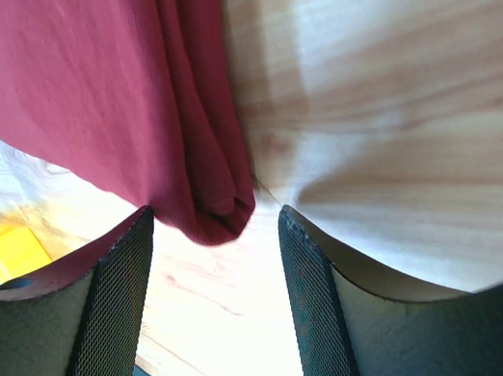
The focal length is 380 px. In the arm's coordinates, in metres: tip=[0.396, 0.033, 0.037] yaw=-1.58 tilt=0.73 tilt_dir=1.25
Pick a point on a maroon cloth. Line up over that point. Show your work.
Maroon cloth: pixel (81, 40)
Spot straight below the gripper: (216, 214)
Error right in the image ≈ -0.062 m
Error up in the image ≈ 0.058 m
Image right, in the arm's axes = (cos(yaw), sin(yaw)) = (cos(-1.58), sin(-1.58)) = (-0.009, -1.000)
Image up, in the arm's axes = (-sin(yaw), cos(yaw)) = (1.000, -0.009)
Move = error right × image right + error up × image up = -0.062 × (-0.009, -1.000) + 0.058 × (1.000, -0.009) = (0.059, 0.061) m
Target = tip + move = (0.396, 0.033) + (0.059, 0.061) = (0.455, 0.094) m
Distance to move = √(0.059² + 0.061²) = 0.085 m
Lined up already (within 0.02 m)? 0.085 ≥ 0.02, so no
